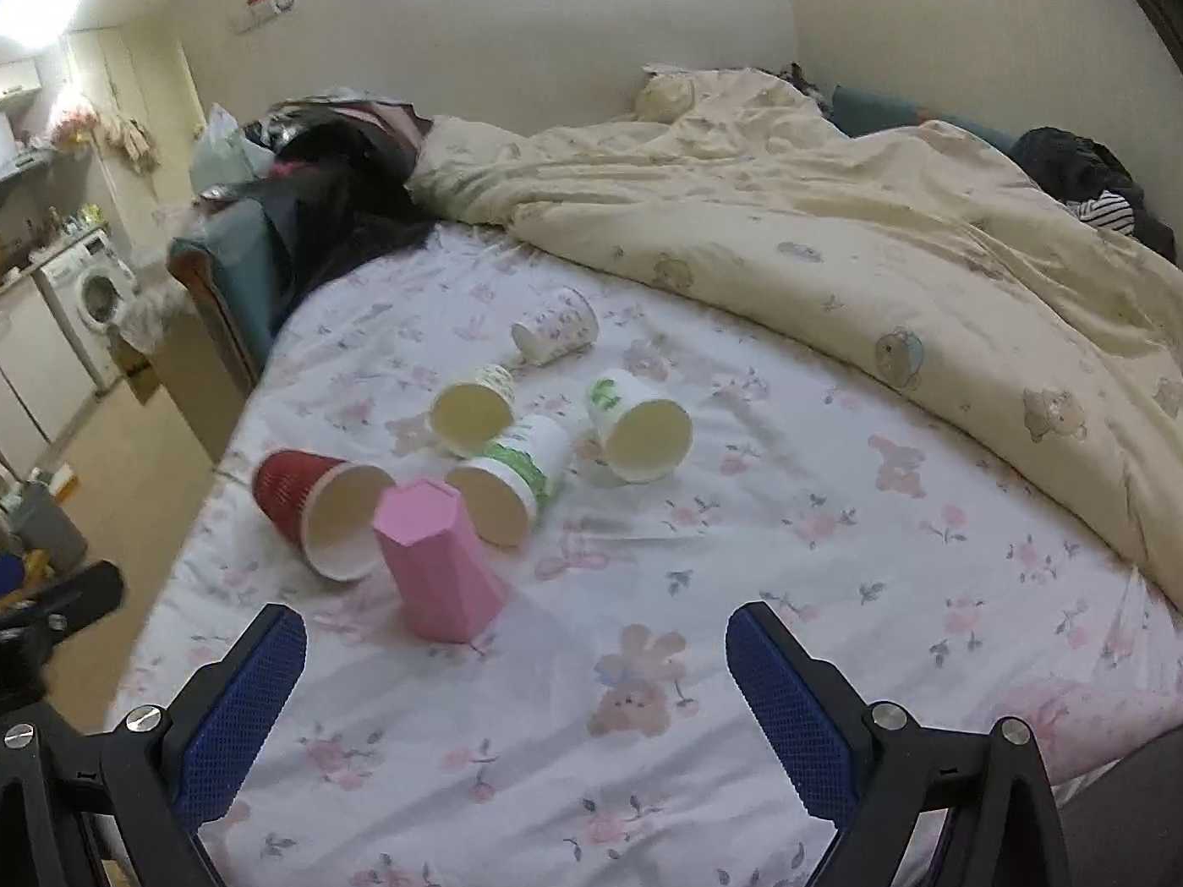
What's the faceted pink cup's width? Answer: 0.054m
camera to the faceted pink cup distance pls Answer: 0.292m
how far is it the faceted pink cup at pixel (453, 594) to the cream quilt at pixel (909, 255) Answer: 0.605m
